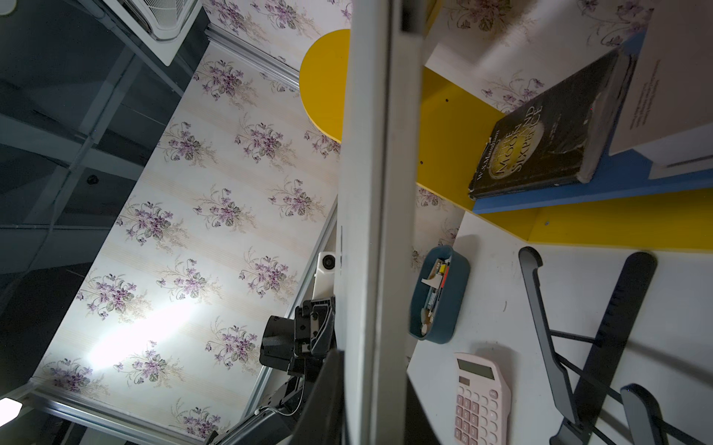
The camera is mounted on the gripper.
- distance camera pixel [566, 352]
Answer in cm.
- 36.1 cm.
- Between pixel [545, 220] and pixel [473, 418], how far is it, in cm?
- 36.2 cm.
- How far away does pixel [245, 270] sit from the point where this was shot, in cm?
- 76.3 cm.
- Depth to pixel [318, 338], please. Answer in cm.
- 31.4 cm.
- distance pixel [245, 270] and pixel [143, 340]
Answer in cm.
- 32.6 cm.
